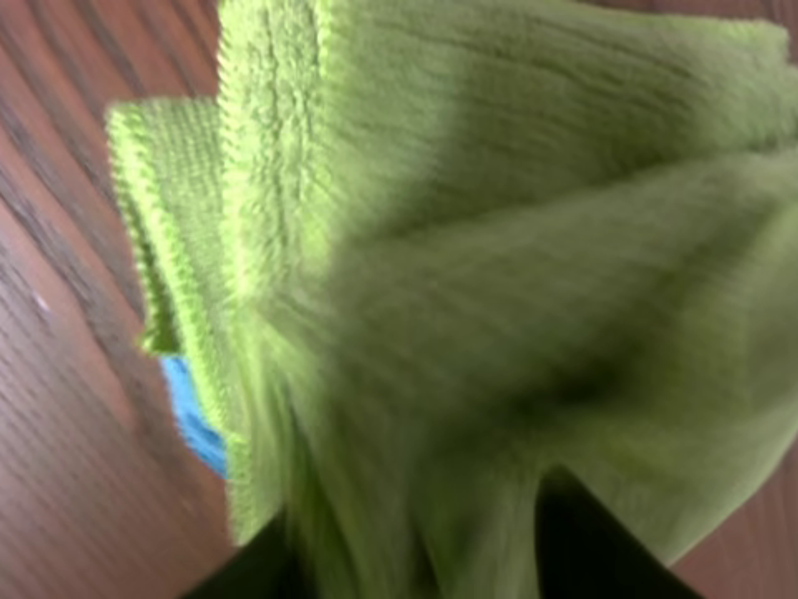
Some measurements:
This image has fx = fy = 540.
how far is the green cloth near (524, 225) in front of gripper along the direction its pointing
113 millimetres
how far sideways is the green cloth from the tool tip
Right by 30 millimetres
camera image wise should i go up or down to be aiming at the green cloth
Up
